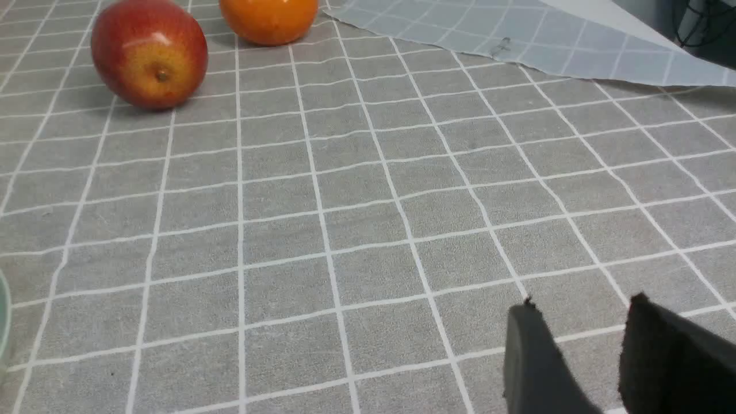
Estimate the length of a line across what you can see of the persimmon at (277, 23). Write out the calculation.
Actual span ≈ 7.5 cm
Opposite edges: (227, 23), (311, 23)
Apparent span = 311 - 227 = 84 px
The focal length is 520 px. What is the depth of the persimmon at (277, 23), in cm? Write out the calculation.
Depth = focal length · actual span / apparent span = 520 · 7.5 / 84 = 46.4 cm
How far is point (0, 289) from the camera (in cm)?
26.2
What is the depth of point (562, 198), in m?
0.32
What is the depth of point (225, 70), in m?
0.45
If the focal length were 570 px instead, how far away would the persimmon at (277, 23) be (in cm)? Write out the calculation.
Depth = focal length · actual span / apparent span = 570 · 7.5 / 84 = 50.9 cm
